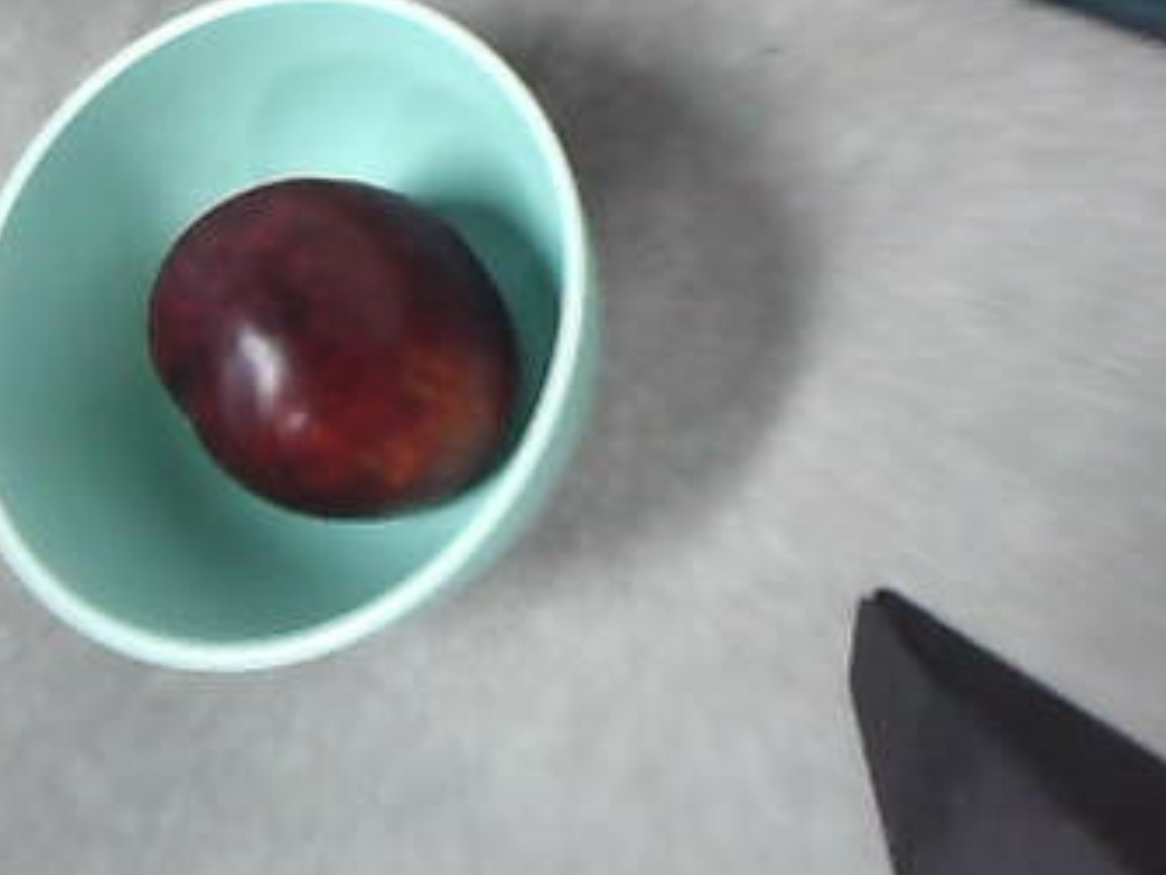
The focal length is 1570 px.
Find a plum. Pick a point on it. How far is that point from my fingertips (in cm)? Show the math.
Where the fingertips would meet: at (425, 647), depth ≈ 12.3 cm
Plum: at (334, 344), depth ≈ 26.1 cm
Forward = object depth - fingertip depth = 26.1 - 12.3 = 13.8 cm
Right of the fingertips ≈ -1.4 cm
Down from the fingertips ≈ -1.7 cm
Straight-line distance = √(forward² + right² + down²) = √(13.8² + (-1.4)² + (-1.7)²) = 14.0 cm
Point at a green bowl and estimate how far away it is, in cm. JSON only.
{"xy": [341, 82], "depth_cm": 29.7}
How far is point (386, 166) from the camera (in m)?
0.310
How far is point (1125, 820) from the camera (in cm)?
8.6
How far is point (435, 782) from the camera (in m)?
0.289
